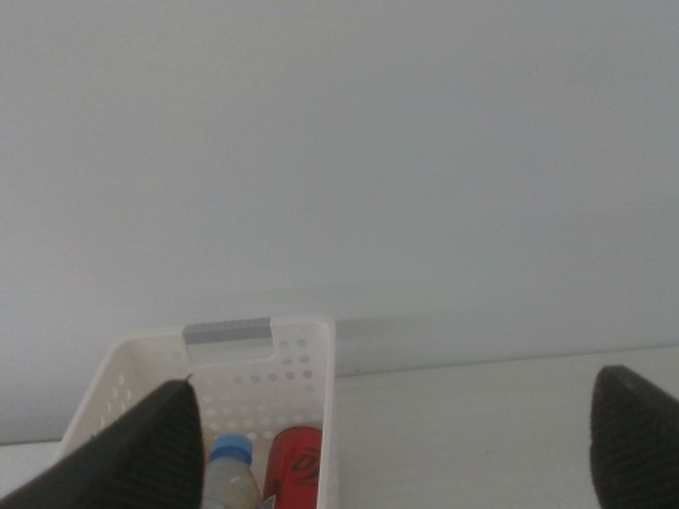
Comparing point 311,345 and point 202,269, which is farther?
point 202,269

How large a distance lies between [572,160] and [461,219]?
0.109 metres

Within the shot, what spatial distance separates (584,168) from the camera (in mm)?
557

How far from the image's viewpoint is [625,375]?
0.109 meters

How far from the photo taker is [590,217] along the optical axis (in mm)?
583

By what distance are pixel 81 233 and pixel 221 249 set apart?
0.121 m

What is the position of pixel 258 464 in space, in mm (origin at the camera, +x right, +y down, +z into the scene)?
(-69, 179, 551)

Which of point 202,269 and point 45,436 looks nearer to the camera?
point 202,269

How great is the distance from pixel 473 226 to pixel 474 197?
31mm

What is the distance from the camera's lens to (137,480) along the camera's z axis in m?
0.091

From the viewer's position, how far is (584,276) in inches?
24.34

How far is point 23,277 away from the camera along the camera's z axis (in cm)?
60.8

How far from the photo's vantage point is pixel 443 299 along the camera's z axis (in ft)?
2.072

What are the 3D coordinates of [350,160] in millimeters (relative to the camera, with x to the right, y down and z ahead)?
(9, -81, 552)

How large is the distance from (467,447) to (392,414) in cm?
8.2

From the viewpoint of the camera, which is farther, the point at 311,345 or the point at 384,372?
the point at 384,372

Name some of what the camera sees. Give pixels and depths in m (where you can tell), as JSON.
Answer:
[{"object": "blue-capped water bottle", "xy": [228, 474]}, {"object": "red can", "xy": [296, 464], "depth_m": 0.500}]

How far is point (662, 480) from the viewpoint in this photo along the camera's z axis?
9.1cm
